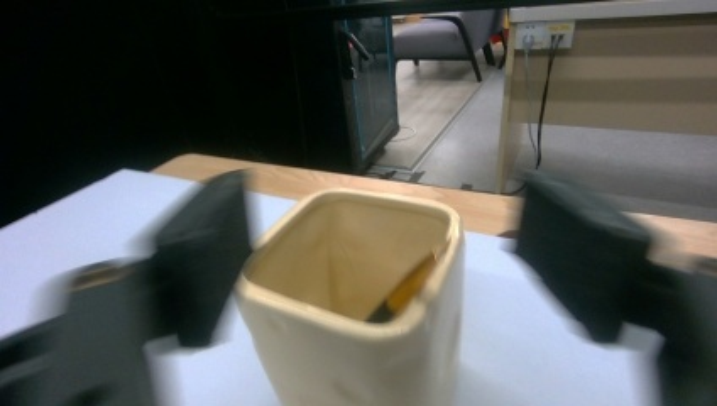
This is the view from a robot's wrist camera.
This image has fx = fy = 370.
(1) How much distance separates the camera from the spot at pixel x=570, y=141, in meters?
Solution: 1.946 m
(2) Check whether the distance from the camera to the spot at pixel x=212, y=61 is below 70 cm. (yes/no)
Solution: no
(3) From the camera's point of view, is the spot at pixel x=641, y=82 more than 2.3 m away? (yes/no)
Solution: no
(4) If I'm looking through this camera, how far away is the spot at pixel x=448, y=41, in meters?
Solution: 3.006 m
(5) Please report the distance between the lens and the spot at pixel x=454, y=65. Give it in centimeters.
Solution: 363.5 cm
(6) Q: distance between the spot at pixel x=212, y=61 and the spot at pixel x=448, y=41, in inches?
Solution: 88.2 in
